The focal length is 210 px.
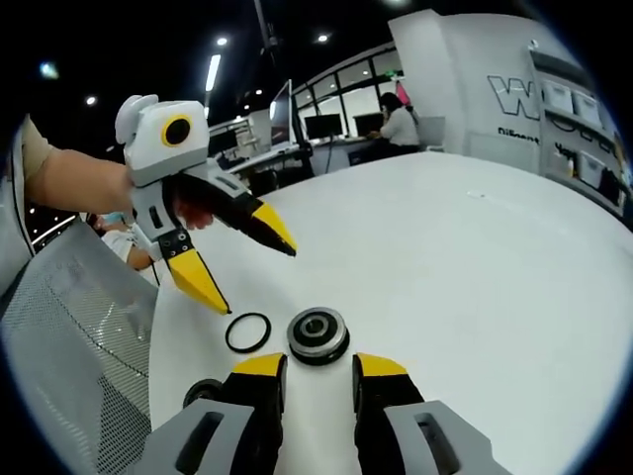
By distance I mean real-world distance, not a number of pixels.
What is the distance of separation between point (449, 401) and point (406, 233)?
21.5 cm

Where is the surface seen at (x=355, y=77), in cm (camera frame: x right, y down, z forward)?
(64.7, -308.5, 275.1)

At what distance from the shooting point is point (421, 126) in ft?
5.841

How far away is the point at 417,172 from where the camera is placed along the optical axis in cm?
53.0

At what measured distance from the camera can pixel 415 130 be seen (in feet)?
5.638

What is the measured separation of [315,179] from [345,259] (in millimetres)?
455

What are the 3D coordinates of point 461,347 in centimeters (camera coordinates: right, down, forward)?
(10.3, 7.1, 11.4)

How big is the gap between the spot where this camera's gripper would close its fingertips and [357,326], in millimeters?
41

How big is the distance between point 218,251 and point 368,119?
3.326 metres

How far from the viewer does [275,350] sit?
0.492ft

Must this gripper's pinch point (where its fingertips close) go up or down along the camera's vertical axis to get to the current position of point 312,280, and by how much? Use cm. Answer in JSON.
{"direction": "up", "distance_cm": 3.1}

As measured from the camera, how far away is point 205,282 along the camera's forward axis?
11.4 cm

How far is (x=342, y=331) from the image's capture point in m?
0.135

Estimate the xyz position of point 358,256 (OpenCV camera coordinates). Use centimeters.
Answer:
(4.5, 0.7, 23.8)

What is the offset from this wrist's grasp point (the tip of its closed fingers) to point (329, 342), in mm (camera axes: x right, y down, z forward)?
(3, -1, 3)

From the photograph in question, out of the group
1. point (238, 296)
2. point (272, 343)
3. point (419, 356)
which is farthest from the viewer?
point (238, 296)

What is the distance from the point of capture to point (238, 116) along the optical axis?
413.0cm

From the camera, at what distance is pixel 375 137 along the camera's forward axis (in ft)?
5.995

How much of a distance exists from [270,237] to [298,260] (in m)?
0.090

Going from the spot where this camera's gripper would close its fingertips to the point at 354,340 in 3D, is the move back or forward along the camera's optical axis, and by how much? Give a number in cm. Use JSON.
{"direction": "forward", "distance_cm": 2.0}

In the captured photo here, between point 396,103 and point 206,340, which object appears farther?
point 396,103

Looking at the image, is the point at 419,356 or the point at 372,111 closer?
the point at 419,356

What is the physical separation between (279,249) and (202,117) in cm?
13.8

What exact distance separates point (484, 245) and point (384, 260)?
0.448 ft

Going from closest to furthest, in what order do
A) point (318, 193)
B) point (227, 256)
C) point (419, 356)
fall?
point (419, 356), point (227, 256), point (318, 193)

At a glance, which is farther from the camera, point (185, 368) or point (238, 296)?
point (238, 296)

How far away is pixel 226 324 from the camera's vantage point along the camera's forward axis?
0.182 meters
